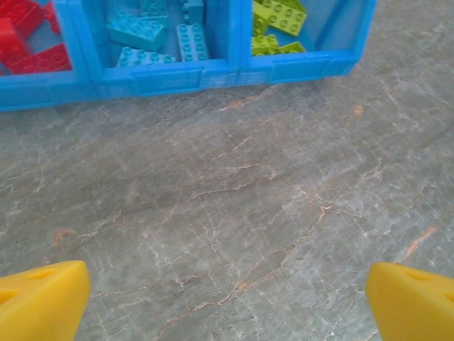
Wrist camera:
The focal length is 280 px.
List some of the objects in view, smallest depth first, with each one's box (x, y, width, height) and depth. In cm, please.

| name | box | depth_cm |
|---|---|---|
| blue plastic bin | [0, 0, 98, 112] | 26.9 |
| blue plastic bin | [68, 0, 174, 99] | 29.2 |
| red toy brick | [9, 43, 63, 32] | 31.1 |
| light blue toy brick | [116, 47, 60, 20] | 32.8 |
| red toy brick | [43, 1, 17, 33] | 33.0 |
| light blue toy brick | [106, 11, 59, 39] | 34.3 |
| light blue toy brick | [177, 23, 32, 39] | 34.8 |
| blue plastic bin | [236, 0, 141, 85] | 35.5 |
| green toy brick | [279, 41, 27, 13] | 36.4 |
| green toy brick | [252, 1, 20, 35] | 36.7 |
| green toy brick | [251, 35, 28, 21] | 36.9 |
| green toy brick | [262, 0, 45, 36] | 39.2 |

